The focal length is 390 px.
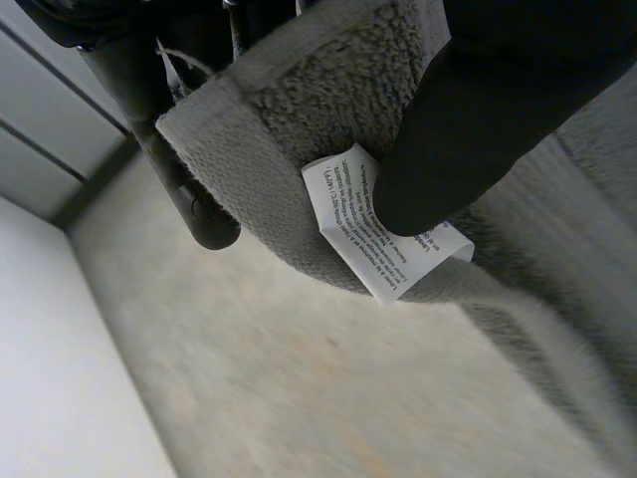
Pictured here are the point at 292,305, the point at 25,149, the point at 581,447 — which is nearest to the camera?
the point at 581,447

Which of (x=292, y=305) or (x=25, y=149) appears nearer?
(x=292, y=305)

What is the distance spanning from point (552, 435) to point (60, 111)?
1327 millimetres

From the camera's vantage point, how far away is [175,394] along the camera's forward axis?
2.172 ft

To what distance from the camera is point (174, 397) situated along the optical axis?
0.659 meters

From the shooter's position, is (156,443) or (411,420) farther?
(156,443)

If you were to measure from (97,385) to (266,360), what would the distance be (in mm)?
308

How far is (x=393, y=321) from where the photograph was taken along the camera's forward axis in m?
0.541

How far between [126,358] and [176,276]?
0.614 feet

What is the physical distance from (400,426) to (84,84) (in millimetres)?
1205

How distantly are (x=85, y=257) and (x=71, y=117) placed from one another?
41.2 centimetres

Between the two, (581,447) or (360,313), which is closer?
(581,447)

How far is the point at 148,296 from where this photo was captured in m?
0.842

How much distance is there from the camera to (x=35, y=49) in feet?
3.322

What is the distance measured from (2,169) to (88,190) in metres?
0.212

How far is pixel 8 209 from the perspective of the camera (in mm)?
1046

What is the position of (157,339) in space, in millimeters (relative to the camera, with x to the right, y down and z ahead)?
(-315, 189, 758)

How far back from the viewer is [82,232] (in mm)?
1165

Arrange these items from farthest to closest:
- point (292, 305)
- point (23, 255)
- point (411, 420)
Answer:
point (23, 255) > point (292, 305) > point (411, 420)

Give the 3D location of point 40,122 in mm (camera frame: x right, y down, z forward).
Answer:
(-779, -333, 1080)

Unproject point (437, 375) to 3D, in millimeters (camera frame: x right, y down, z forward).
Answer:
(144, 163, 476)

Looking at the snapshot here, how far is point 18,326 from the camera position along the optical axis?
0.651m

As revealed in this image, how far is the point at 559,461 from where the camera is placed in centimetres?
37.9
